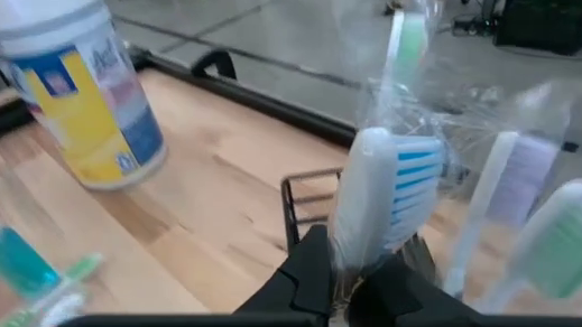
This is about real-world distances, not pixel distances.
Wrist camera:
The estimated distance from the spot at (63, 232) to the spot at (1, 17) is 0.203 metres.
Of the spot at (243, 11) and the spot at (511, 84), the one with the larger depth is the spot at (243, 11).
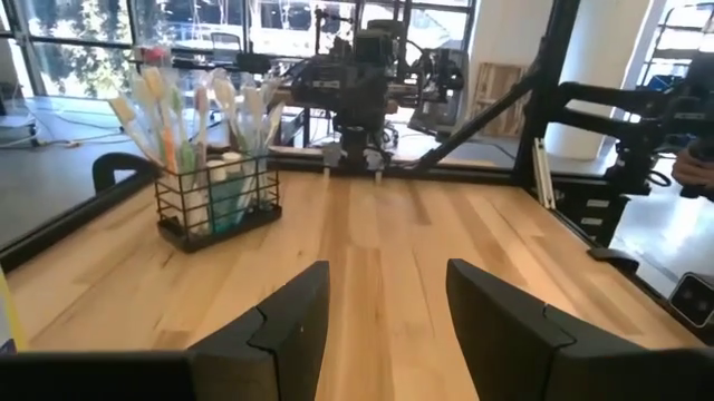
The estimated distance from the spot at (501, 349) to the spot at (273, 173) is 0.492 metres.
Of the spot at (635, 280) and the spot at (501, 349), the one with the larger depth is the spot at (635, 280).
